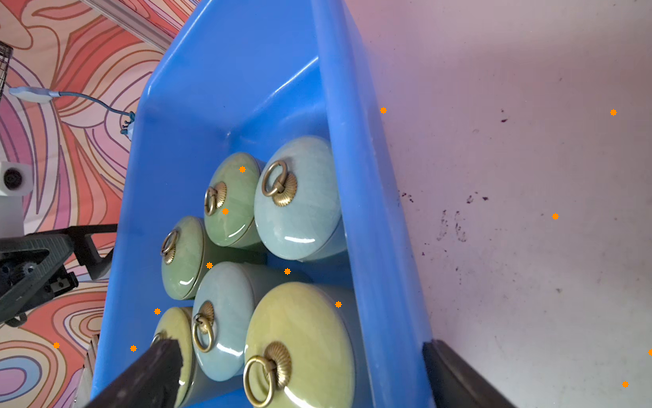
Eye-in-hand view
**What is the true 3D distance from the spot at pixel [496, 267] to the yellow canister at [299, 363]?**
138 mm

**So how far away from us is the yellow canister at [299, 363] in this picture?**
136 mm

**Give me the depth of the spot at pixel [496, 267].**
183 mm

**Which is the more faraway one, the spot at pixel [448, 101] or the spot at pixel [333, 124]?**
the spot at pixel [448, 101]

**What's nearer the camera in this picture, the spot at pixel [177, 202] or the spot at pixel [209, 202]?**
the spot at pixel [209, 202]

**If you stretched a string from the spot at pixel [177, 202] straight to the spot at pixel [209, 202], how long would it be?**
127 mm

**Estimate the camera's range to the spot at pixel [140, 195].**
298 mm

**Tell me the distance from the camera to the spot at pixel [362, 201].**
108 mm

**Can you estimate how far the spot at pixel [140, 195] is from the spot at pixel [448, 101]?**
335 mm

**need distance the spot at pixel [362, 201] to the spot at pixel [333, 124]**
39 mm

